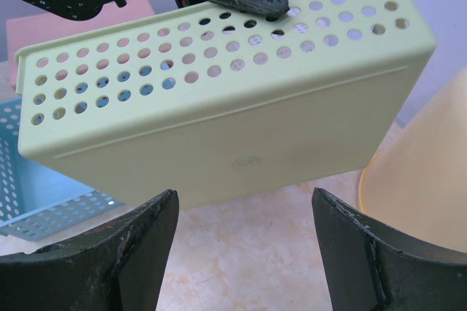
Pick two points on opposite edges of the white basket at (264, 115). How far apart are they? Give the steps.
True size ≈ 25.2 cm
Edges: (19, 147), (433, 50)
Apparent size = √((433 - 19)² + (147 - 50)²) = 425 px
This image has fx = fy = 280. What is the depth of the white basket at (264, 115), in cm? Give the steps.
Depth = focal length · true size / apparent size = 280 · 25.2 / 425 = 16.6 cm
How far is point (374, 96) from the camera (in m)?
0.186
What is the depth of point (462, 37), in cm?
43.9
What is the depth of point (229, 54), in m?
0.173
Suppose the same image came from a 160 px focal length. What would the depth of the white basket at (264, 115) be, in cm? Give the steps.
Depth = focal length · true size / apparent size = 160 · 25.2 / 425 = 9.5 cm
